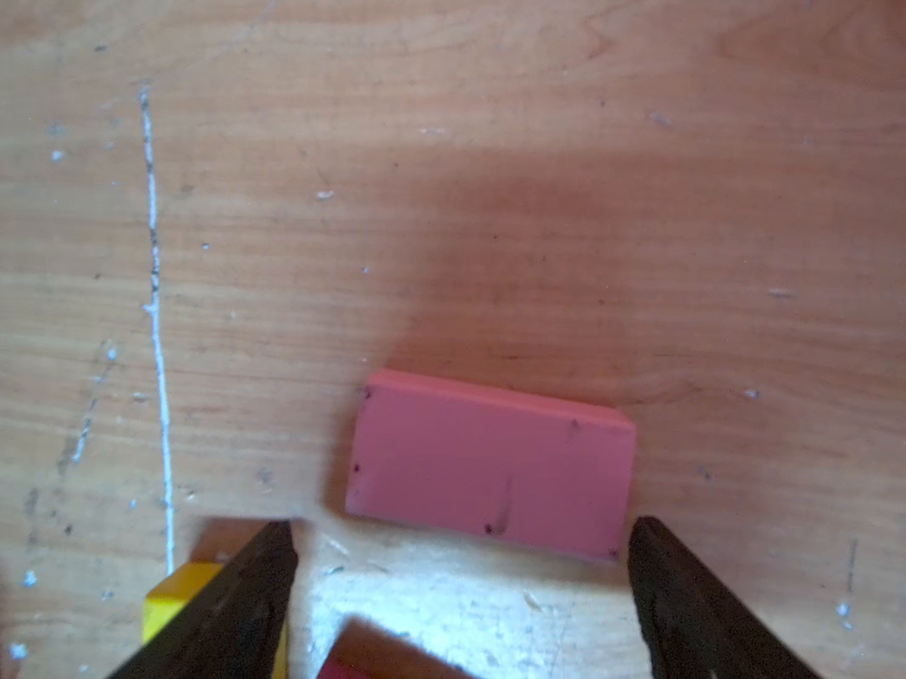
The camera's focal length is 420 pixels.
the pale pink block at pixel (474, 459) range from camera:
3.7 inches
shift to point the gripper at the pale pink block at pixel (474, 459):
0.1 inches to the right; 0.7 inches up
